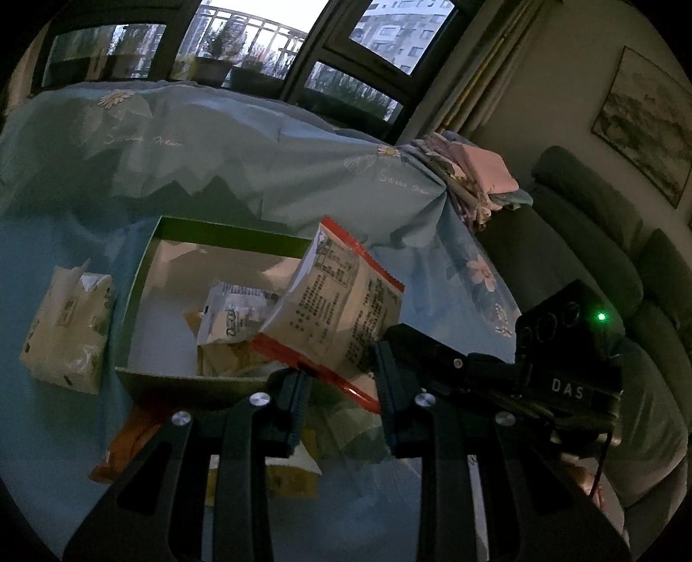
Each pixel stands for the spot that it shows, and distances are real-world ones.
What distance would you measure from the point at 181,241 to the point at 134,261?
0.07m

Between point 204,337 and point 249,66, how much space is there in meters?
1.17

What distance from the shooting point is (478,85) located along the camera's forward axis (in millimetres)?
937

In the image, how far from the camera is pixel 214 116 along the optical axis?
0.35 meters

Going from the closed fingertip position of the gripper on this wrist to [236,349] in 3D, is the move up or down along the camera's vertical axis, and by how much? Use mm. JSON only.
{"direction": "down", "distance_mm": 26}

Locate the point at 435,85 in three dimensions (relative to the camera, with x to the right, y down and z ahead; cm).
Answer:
(48.0, -107.4, 109.7)

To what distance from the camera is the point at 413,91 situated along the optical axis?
3.703 feet

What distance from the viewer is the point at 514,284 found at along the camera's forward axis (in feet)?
2.38

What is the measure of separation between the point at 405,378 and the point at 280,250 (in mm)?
291

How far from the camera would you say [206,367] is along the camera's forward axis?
8.67 inches

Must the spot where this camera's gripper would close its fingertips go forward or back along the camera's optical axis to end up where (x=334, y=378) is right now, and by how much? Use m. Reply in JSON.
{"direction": "back", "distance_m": 0.024}

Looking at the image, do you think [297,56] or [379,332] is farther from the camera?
[297,56]

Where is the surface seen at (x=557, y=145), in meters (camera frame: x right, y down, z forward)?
(0.950, -0.623, 0.798)

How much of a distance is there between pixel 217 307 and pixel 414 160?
1.918ft

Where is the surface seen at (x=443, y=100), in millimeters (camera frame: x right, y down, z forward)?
(502, -946, 1083)

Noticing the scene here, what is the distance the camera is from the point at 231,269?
0.33 m

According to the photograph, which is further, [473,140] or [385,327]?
[473,140]

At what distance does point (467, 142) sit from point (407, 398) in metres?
0.99

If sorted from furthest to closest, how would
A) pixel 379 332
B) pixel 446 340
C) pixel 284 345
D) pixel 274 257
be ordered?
pixel 446 340 → pixel 274 257 → pixel 379 332 → pixel 284 345

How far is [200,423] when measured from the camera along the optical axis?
6.7cm

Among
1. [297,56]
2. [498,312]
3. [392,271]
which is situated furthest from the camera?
[297,56]

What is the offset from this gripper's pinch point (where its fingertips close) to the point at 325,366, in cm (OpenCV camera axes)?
(-0.9, 0.0, -2.4)

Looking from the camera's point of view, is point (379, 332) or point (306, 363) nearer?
point (306, 363)

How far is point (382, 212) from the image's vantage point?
23.80 inches

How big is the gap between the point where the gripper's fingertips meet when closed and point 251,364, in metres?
0.13

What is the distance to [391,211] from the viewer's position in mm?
618

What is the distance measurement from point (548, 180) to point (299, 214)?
979 mm
